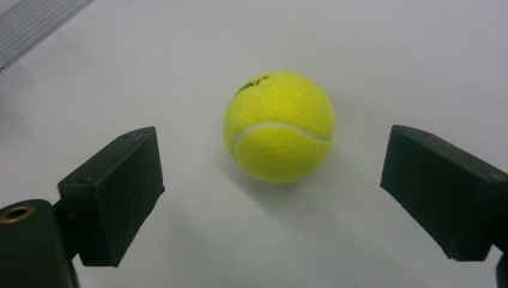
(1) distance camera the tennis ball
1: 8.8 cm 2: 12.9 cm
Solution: 2
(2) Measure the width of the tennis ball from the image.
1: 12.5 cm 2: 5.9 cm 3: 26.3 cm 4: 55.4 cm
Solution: 2
